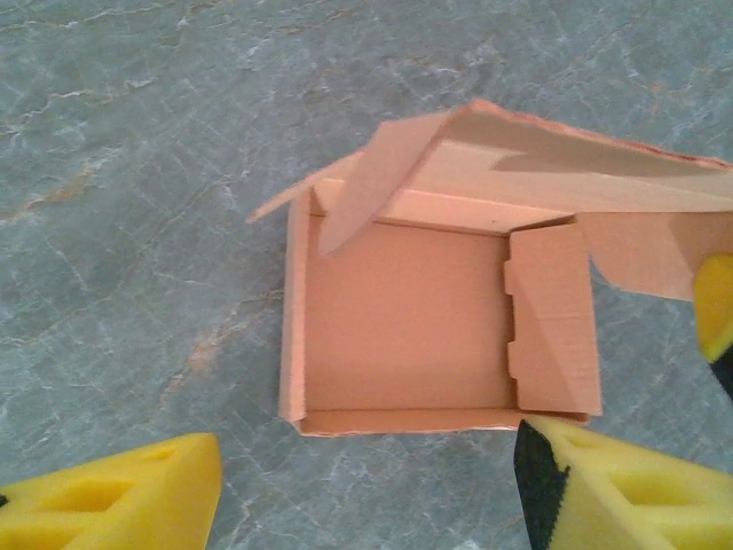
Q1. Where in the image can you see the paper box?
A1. column 401, row 334

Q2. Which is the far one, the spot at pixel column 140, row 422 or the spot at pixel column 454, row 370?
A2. the spot at pixel column 454, row 370

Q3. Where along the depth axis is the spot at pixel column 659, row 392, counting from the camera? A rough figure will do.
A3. 28 centimeters

